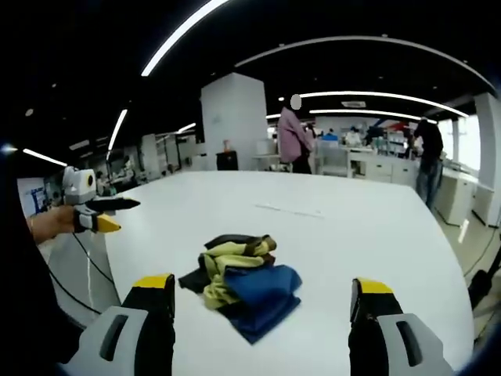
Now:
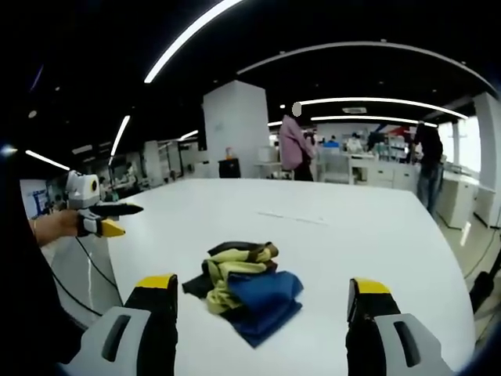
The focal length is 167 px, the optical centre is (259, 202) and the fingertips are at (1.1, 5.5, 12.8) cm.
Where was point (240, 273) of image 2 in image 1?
[237, 267]
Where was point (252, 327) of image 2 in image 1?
[250, 324]
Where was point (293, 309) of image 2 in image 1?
[291, 305]
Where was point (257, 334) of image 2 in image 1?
[255, 330]
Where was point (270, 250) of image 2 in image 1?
[268, 243]
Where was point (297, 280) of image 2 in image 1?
[296, 274]
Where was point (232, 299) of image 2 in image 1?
[229, 294]
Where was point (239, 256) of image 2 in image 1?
[235, 249]
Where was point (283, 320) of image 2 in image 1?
[282, 316]
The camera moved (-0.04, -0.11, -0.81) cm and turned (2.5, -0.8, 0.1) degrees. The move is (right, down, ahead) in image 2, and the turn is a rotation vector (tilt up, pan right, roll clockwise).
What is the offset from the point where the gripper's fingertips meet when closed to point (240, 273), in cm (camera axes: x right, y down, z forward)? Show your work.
Match in image 1: (237, 267)
Lens distortion: small
With the camera's turn undone = (237, 267) rotated by (-2.5, 0.8, -0.1) degrees = (239, 275)
Shift in y = 275 - 273 = 2 px, too small to triangulate
Estimated depth ~ 25.7 cm
Right of the camera ~ -3.3 cm
Down from the camera ~ 11.8 cm
From the fingertips = (right, down, depth) - fingertips = (-3.3, 11.8, 25.7) - (1.1, 5.5, 12.8) = (-4.4, 6.3, 12.9) cm
Between the fingers? no
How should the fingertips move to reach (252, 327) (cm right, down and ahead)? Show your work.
Match in image 1: (250, 324)
Lens distortion: too large to triangulate
Estimated depth ~ 19.4 cm
Right of the camera ~ -1.1 cm
Down from the camera ~ 18.5 cm
From the fingertips = (right, down, depth) - fingertips = (-1.1, 18.5, 19.4) - (1.1, 5.5, 12.8) = (-2.2, 13.0, 6.6) cm
Between the fingers? no
